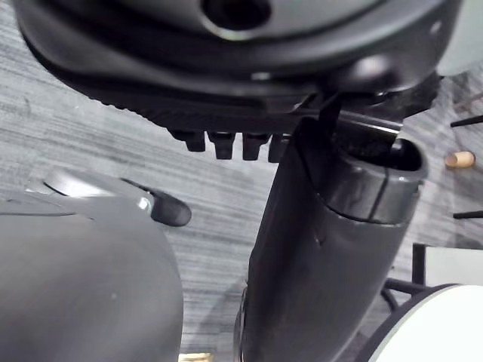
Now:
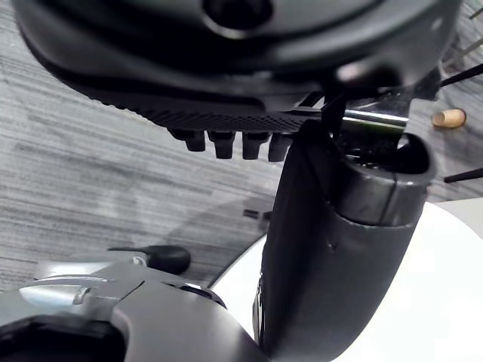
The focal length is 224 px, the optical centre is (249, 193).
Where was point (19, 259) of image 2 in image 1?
hidden
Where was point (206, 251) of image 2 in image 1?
hidden
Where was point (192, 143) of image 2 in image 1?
on the gripper
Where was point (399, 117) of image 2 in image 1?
moved
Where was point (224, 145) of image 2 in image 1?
on the gripper
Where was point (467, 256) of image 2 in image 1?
out of view
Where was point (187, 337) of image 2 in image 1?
out of view
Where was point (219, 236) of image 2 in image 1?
hidden
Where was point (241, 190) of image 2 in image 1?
hidden
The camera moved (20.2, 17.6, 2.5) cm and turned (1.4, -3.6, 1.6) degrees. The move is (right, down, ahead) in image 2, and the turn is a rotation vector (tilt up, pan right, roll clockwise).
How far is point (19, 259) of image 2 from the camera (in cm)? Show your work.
Same point in image 1: hidden, so can't triangulate
Depth by eye ≈ 51.5 cm
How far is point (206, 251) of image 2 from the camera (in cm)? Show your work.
Same point in image 1: hidden, so can't triangulate
Depth by eye ≈ 64.4 cm
